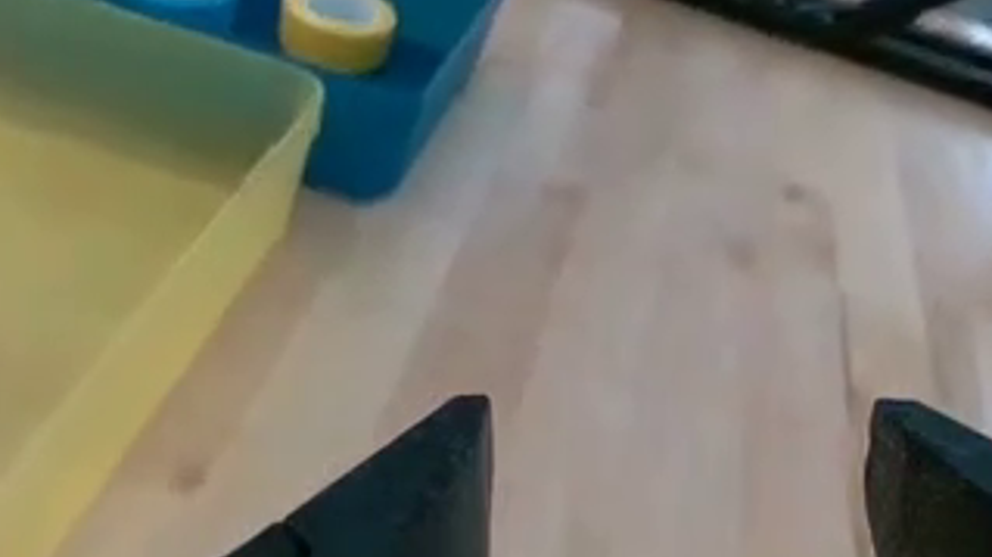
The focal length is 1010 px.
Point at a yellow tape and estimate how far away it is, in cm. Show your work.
Position in the image: (340, 23)
Endpoints: (282, 12), (394, 40)
Size in the image = sqrt((394 - 282)^2 + (40 - 12)^2) = 115 px
Real size: about 6.0 cm
Depth = focal length * real size / size in the image = 1010 * 6.0 / 115 = 52.7 cm
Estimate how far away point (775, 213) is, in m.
0.561
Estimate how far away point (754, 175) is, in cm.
58.8
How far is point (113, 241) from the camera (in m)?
0.408
